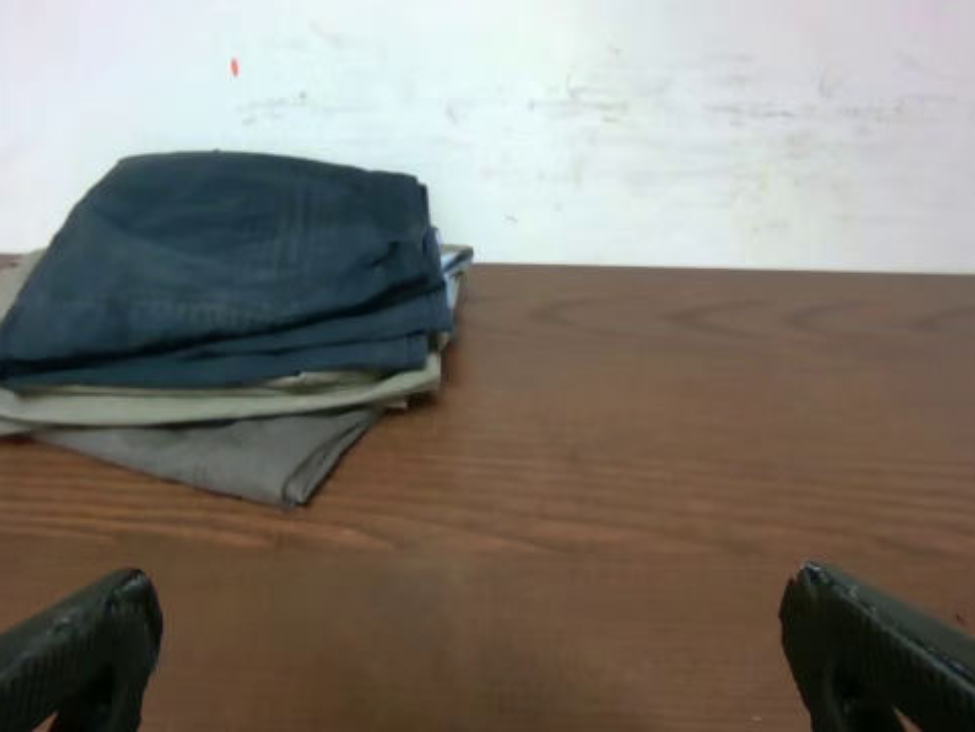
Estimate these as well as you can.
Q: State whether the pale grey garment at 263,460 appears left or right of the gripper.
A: Left.
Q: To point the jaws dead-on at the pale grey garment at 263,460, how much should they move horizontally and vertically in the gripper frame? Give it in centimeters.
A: 10.8 centimeters to the left, then 12.0 centimeters down.
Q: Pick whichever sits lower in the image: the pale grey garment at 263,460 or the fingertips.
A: The fingertips.
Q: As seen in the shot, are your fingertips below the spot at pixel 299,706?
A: No.
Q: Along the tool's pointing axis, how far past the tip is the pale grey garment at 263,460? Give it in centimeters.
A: 21.2 centimeters.
